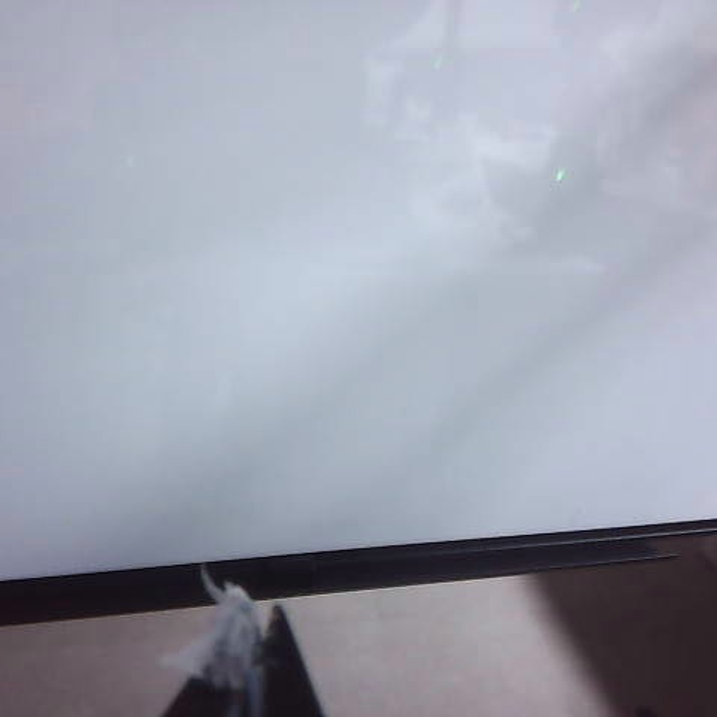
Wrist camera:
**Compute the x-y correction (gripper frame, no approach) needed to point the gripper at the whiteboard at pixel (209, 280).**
left by 6.2 cm / down by 7.5 cm

